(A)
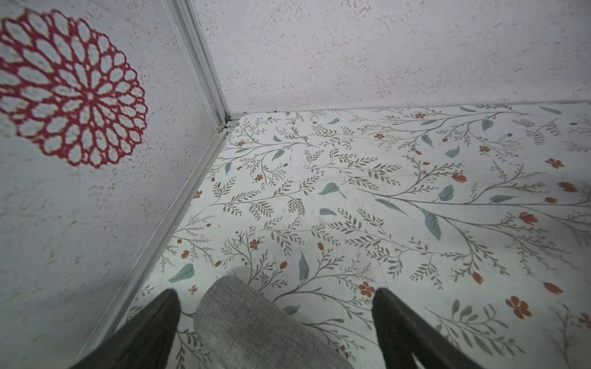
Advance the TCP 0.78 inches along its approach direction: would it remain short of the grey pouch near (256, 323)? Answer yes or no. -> Yes.
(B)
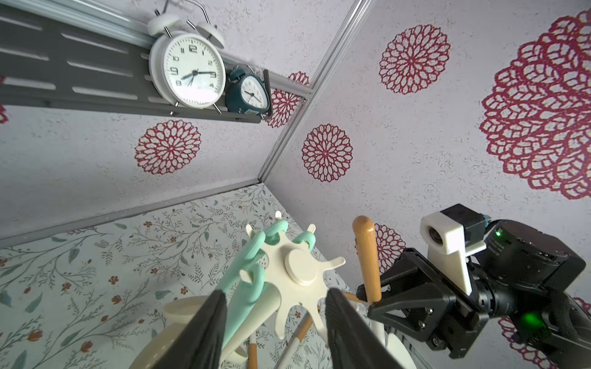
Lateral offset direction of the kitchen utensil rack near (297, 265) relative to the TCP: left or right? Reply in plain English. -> For the kitchen utensil rack near (297, 265), it's right.
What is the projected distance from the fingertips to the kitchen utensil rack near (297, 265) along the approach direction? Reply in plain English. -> The kitchen utensil rack near (297, 265) is 1.8 inches ahead.
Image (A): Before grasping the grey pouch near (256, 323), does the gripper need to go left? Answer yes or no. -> Yes.
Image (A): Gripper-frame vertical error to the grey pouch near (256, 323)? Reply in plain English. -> That's 3.9 inches down, gripper frame.
